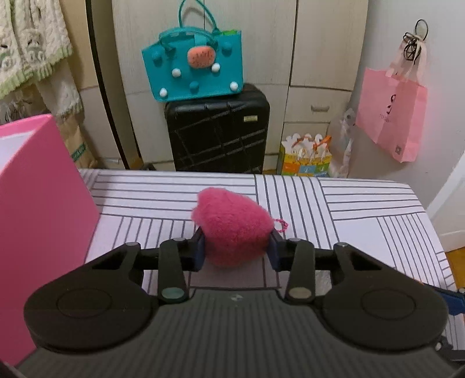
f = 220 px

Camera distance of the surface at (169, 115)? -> 65.6 cm
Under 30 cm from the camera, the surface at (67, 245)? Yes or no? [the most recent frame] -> yes
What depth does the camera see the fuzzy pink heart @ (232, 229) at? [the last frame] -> 13.0 cm
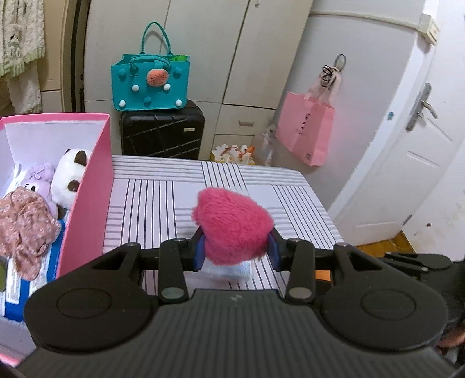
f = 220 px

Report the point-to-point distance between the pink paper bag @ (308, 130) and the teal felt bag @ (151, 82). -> 65.7 cm
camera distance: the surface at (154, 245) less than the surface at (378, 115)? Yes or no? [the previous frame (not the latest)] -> yes
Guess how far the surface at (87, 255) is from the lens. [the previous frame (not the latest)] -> 15.0 cm
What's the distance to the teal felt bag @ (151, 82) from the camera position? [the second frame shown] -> 67.6 cm
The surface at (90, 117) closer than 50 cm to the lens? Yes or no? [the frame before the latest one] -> no
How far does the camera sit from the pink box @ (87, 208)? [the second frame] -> 16.2 cm
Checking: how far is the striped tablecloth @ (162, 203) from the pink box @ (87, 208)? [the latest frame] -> 14.1 cm
